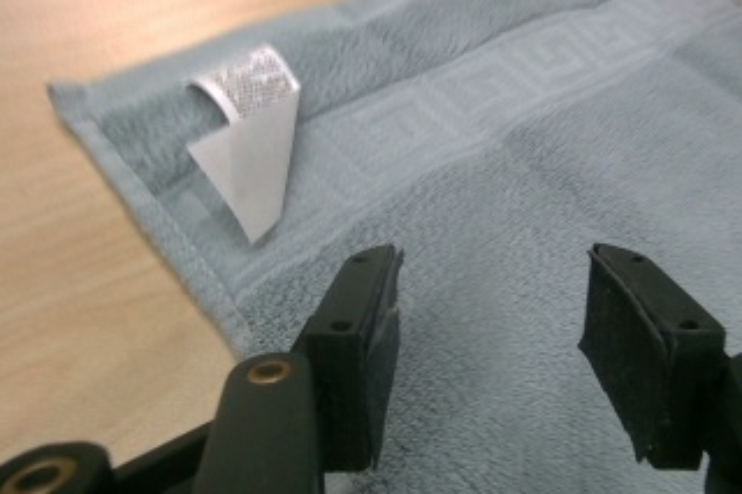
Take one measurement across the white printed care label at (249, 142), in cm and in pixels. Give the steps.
Real span ~ 2.8 cm
Endpoints: (204, 136), (291, 149)
Span in the image = sqrt((291 - 204)**2 + (149 - 136)**2) = 88 px
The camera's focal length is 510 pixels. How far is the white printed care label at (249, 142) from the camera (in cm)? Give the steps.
Distance from the camera = focal length * real span / span in the image = 510 * 2.8 / 88 = 16.2 cm
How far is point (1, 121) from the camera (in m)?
0.156
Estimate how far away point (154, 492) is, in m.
0.062
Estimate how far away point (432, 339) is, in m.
0.146
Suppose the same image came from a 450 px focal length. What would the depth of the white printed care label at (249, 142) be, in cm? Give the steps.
Distance from the camera = focal length * real span / span in the image = 450 * 2.8 / 88 = 14.3 cm
